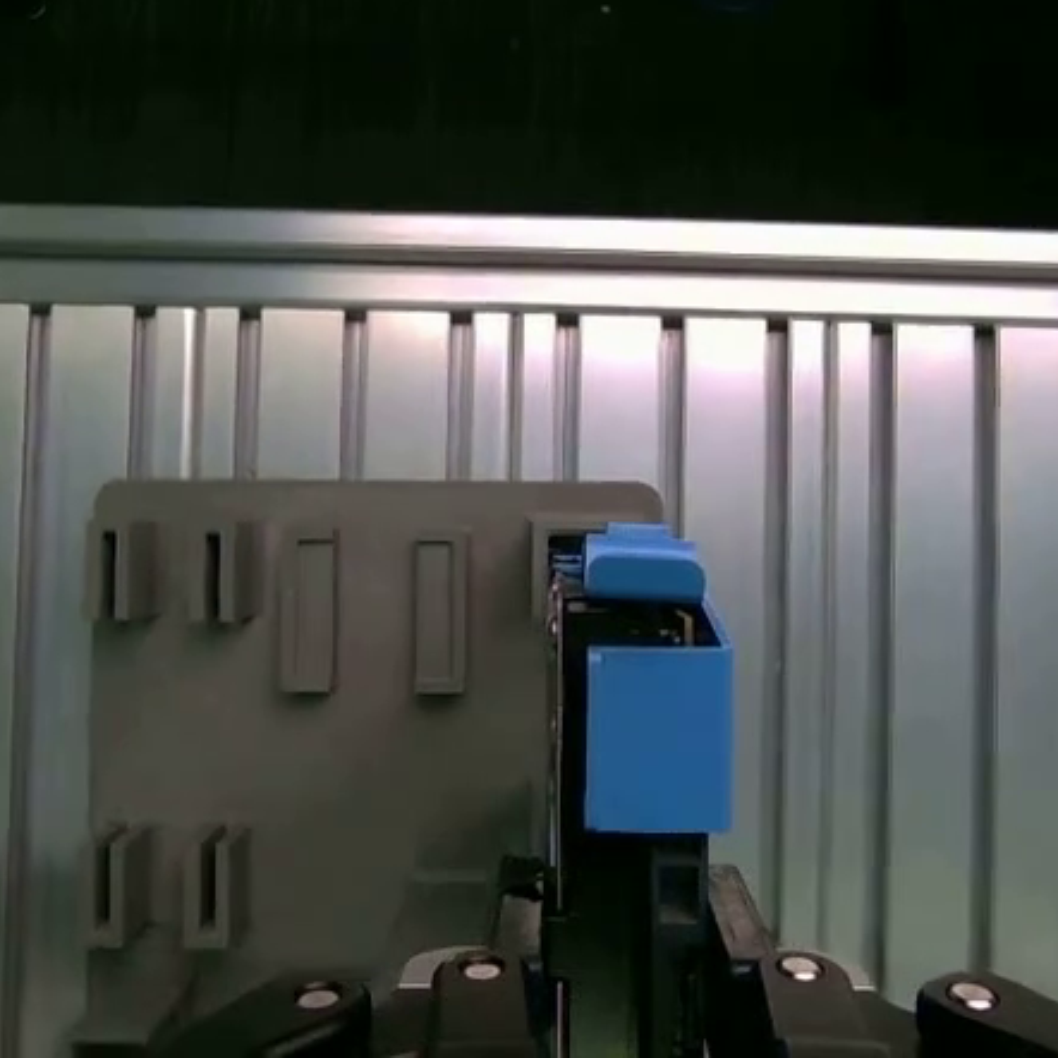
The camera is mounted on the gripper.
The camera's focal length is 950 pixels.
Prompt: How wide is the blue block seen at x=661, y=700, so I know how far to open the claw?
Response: approx. 0.8 inches

